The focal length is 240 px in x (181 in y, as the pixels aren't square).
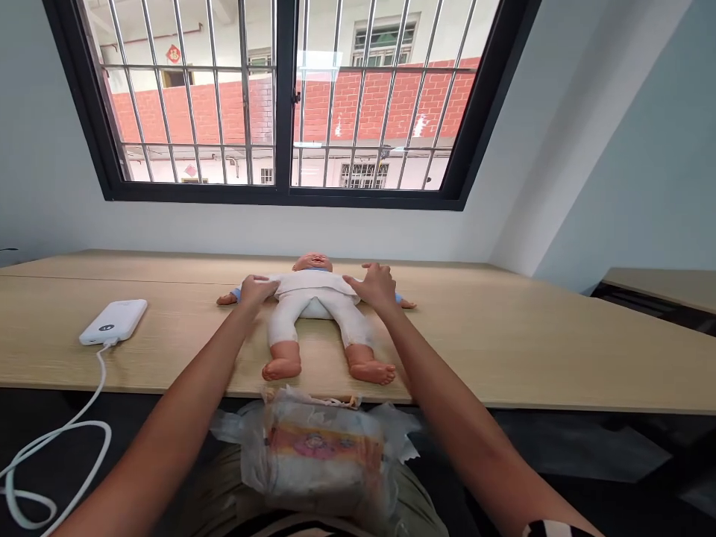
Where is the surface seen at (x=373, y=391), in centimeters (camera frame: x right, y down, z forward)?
(1.7, 21.8, 33.3)

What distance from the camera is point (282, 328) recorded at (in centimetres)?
37.1

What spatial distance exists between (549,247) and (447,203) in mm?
392

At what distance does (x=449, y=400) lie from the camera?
0.300 metres

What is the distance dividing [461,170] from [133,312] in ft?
3.939

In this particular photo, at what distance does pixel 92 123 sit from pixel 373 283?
1.156 m

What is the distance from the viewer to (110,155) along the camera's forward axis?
0.662 metres

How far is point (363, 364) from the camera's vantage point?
34.5 cm

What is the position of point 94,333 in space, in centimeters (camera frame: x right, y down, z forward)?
(-43.7, 14.7, 30.0)

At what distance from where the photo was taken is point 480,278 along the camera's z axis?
1018 millimetres

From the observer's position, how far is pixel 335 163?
4.355m

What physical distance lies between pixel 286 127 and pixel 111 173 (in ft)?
2.289

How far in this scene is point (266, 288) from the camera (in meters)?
0.408

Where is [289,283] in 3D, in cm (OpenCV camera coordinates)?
(-16.2, 4.8, 53.4)

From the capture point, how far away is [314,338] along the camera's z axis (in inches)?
17.04

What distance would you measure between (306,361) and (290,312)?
0.107 m

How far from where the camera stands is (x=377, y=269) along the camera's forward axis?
47.0 cm
